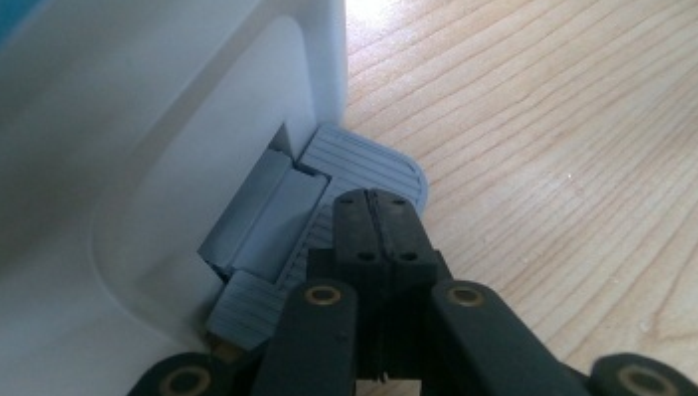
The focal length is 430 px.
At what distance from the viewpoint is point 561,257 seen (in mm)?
127

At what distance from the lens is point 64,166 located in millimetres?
50

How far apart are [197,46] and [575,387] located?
0.220 feet

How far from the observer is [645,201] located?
134mm

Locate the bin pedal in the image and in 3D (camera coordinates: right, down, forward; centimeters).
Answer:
(370, 164), at (0.6, -0.9, 11.7)

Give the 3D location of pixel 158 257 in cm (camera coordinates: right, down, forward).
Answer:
(-3.6, 1.1, 8.0)

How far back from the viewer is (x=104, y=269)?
0.205ft

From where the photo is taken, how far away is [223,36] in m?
0.066

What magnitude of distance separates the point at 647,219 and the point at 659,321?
30mm

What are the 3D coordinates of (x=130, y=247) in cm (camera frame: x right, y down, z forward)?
(-3.6, 0.8, 6.9)

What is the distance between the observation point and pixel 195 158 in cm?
6.9

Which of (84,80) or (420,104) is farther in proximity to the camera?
(420,104)

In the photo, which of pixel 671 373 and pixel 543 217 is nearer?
pixel 671 373

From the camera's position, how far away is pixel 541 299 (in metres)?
0.121

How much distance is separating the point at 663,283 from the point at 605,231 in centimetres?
1.9

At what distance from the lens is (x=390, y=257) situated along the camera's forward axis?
0.079 metres

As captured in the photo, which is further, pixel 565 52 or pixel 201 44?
pixel 565 52

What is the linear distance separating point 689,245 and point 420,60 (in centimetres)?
10.5
